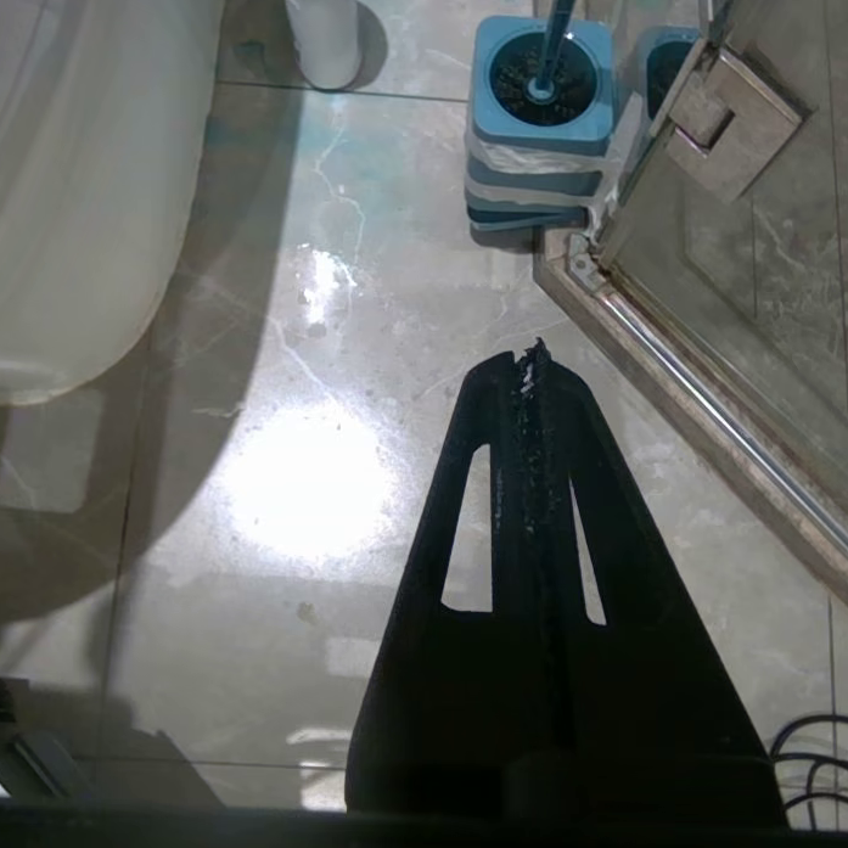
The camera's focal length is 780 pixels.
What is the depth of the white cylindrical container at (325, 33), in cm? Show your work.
Actual size ≈ 5.6 cm
Endpoints: (293, 36), (357, 31)
Apparent size = √((357 - 293)² + (36 - 31)²) = 64 px
Distance = focal length × actual size / apparent size = 780 × 5.6 / 64 = 68.2 cm
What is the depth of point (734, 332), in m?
0.574
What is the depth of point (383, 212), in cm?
71.0
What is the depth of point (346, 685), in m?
0.618
